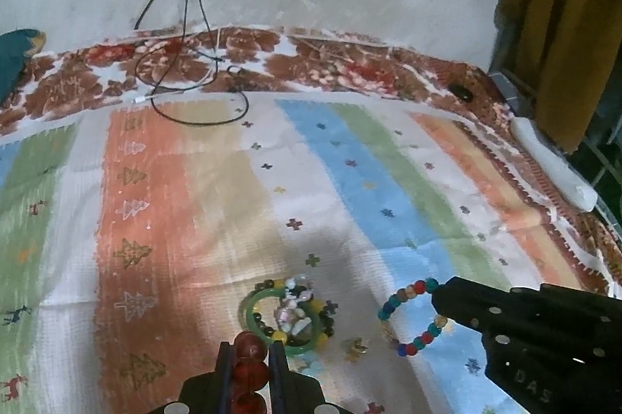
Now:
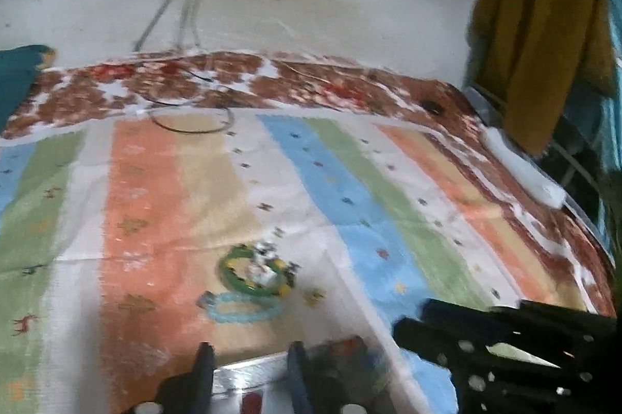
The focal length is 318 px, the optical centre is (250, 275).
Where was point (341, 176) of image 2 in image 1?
[379, 180]
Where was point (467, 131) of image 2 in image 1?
[497, 120]
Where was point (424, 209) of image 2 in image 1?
[467, 220]
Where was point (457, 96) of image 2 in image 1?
[486, 82]
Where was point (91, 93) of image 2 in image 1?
[84, 79]
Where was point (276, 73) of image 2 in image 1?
[294, 51]
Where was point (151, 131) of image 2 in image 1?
[153, 123]
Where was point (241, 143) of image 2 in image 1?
[261, 136]
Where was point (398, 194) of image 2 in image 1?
[440, 202]
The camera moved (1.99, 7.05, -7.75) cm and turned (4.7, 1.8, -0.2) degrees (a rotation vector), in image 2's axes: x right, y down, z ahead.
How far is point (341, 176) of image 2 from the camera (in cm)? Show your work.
Same point in image 1: (379, 180)
Lens distortion: too large to triangulate
Depth ≈ 54.5 cm
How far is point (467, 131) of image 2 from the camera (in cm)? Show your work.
Same point in image 1: (497, 120)
Lens distortion: too large to triangulate
Depth ≈ 87.0 cm
